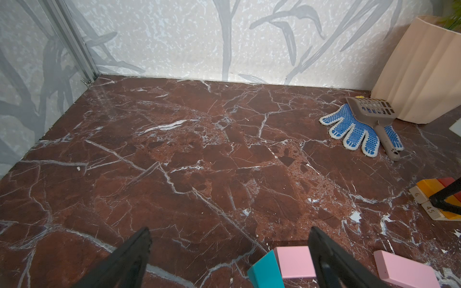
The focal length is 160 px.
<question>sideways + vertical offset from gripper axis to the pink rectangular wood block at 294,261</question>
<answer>The gripper should go 8.0 cm to the right and 12.1 cm down.</answer>
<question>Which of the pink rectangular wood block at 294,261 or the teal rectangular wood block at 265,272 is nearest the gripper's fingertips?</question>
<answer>Should be the teal rectangular wood block.</answer>
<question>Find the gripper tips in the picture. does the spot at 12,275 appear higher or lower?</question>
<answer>In the picture, the spot at 12,275 appears lower than the gripper tips.</answer>
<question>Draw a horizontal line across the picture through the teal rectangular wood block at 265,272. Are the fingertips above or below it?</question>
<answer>In the picture, the fingertips are above the teal rectangular wood block at 265,272.</answer>
